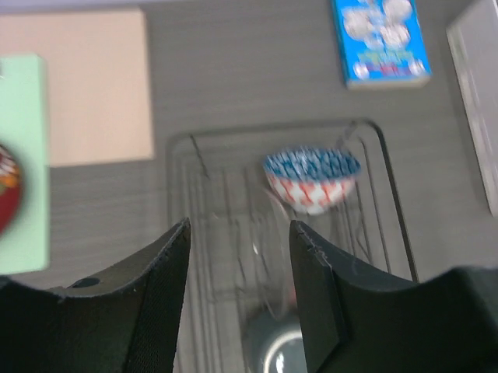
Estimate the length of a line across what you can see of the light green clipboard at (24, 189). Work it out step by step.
True size: about 30.6 cm
Endpoints: (24, 55), (24, 271)
Apparent size = 271 - 55 = 216 px
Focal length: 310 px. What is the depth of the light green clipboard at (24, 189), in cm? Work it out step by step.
Depth = focal length * true size / apparent size = 310 * 30.6 / 216 = 43.9 cm
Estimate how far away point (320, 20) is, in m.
0.509
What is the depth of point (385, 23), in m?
0.493
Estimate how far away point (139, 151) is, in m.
0.437
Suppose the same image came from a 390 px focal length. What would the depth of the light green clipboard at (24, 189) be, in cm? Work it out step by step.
Depth = focal length * true size / apparent size = 390 * 30.6 / 216 = 55.2 cm
